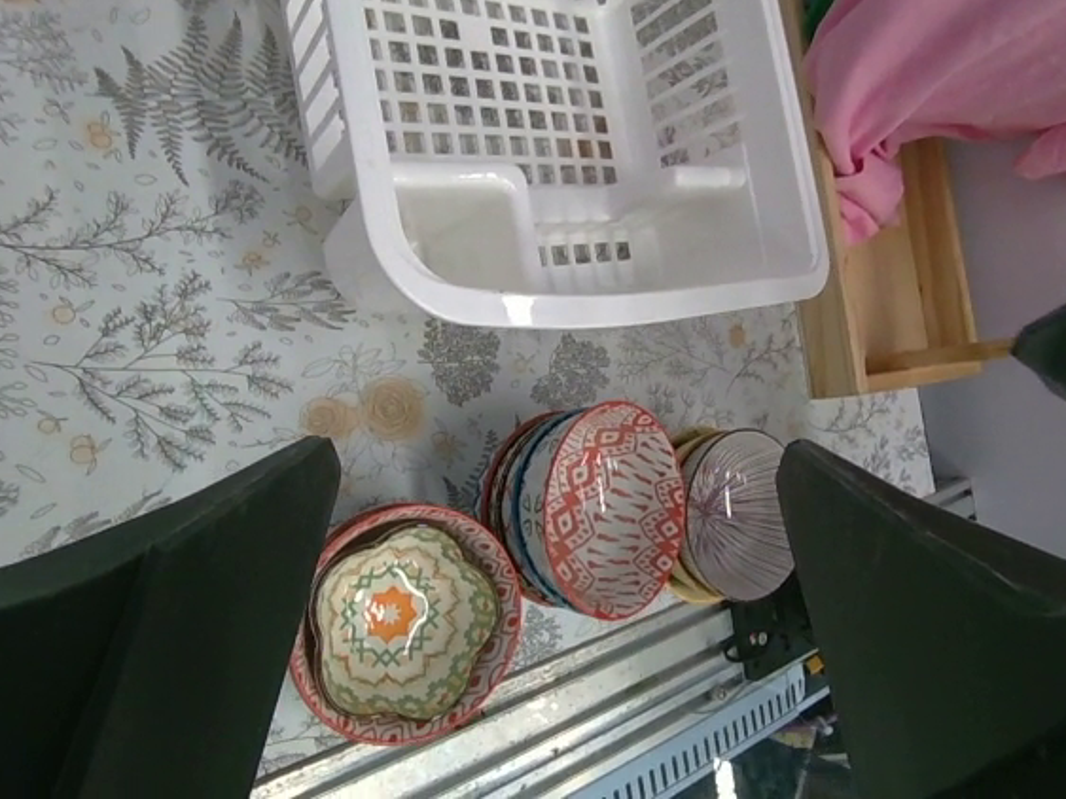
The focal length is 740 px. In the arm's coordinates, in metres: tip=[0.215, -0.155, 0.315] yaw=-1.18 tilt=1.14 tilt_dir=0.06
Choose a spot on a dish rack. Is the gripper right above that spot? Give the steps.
Dish rack: pixel (550, 103)
Going straight down, the gripper lands at: (232, 464)
Offset right in the picture ≈ 0.193 m
Offset up in the picture ≈ 0.263 m
Picture right, in the arm's axes = (cos(yaw), sin(yaw)) = (cos(-1.18), sin(-1.18)) = (0.381, -0.925)
Picture up, in the arm's axes = (-sin(yaw), cos(yaw)) = (0.925, 0.381)
Move = offset right × picture right + offset up × picture up = 0.193 × (0.381, -0.925) + 0.263 × (0.925, 0.381) = (0.317, -0.078) m
Target = tip + move = (0.215, -0.155) + (0.317, -0.078) = (0.532, -0.233) m
Distance to move = √(0.317² + (-0.078)²) = 0.326 m
Lined up (within 0.02 m)? 0.326 ≥ 0.02, so no
